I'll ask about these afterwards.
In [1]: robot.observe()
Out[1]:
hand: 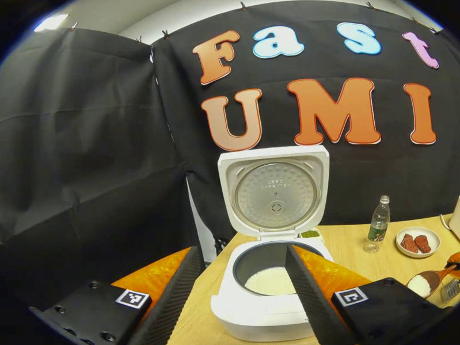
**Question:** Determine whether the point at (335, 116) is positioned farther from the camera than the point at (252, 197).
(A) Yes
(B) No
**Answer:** (A) Yes

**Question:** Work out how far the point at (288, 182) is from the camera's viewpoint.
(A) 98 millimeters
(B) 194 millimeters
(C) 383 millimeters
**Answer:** (C) 383 millimeters

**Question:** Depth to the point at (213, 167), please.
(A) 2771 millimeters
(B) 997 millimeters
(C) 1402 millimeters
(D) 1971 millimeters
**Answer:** (B) 997 millimeters

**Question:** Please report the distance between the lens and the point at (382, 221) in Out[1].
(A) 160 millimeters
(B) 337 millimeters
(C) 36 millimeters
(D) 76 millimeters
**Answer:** (B) 337 millimeters

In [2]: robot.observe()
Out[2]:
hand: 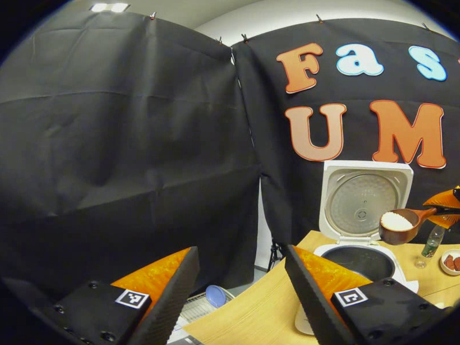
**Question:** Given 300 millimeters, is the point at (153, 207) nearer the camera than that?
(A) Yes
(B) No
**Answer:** (B) No

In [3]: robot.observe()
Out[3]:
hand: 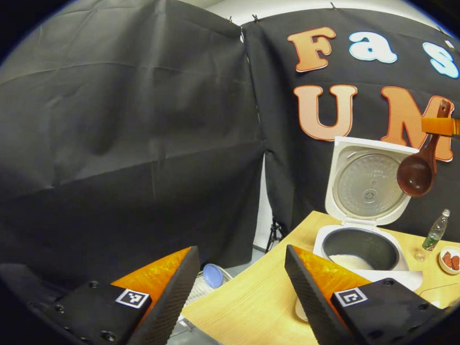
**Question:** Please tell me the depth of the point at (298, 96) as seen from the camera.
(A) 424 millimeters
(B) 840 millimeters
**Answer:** (B) 840 millimeters

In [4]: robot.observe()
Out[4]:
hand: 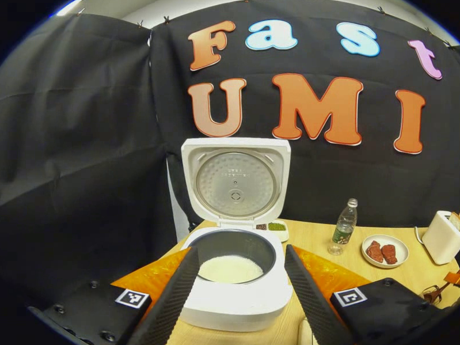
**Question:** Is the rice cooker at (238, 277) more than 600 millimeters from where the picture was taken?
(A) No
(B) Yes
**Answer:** (A) No

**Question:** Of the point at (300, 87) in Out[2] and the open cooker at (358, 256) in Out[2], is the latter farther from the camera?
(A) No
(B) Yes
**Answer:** (A) No

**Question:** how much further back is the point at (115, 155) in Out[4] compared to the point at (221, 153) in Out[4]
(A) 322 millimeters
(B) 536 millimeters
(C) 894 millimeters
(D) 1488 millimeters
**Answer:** (A) 322 millimeters

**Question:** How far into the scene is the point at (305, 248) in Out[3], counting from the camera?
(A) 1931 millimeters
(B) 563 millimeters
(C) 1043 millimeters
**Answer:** (B) 563 millimeters

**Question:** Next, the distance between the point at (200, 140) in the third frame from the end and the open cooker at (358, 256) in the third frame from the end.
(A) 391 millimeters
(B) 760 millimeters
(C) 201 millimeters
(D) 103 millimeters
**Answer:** (B) 760 millimeters

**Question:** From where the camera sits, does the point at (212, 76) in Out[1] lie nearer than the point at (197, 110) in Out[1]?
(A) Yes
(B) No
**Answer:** (A) Yes

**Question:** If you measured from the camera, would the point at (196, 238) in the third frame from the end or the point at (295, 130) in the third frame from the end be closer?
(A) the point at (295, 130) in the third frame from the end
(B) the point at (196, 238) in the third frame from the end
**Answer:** (B) the point at (196, 238) in the third frame from the end

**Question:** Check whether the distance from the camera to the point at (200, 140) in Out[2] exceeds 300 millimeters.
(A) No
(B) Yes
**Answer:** (B) Yes

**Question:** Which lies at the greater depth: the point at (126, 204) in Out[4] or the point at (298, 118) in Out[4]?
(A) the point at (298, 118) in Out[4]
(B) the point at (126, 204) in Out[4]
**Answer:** (B) the point at (126, 204) in Out[4]

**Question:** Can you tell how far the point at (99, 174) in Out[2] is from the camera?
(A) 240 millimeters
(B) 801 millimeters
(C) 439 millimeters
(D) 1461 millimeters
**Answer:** (C) 439 millimeters

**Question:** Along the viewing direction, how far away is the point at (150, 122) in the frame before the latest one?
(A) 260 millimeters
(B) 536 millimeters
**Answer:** (B) 536 millimeters

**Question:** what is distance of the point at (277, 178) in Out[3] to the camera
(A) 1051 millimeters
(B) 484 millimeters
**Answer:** (A) 1051 millimeters

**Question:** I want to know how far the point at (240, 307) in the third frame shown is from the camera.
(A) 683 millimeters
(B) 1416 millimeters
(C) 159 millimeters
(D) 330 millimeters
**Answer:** (D) 330 millimeters

